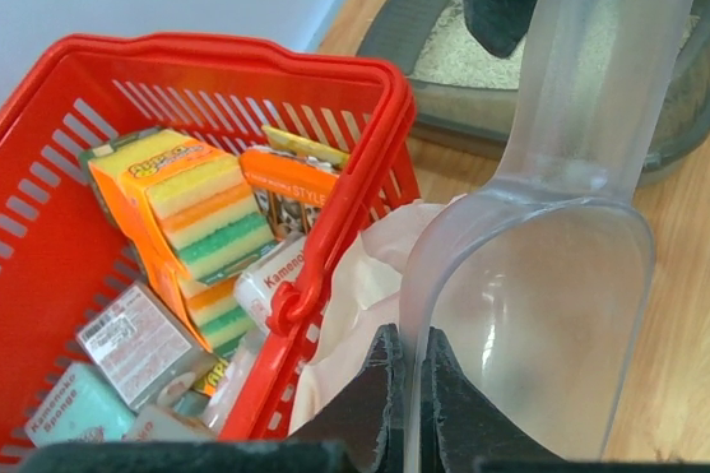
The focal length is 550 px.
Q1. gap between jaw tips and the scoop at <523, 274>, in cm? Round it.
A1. It measures 4 centimetres.

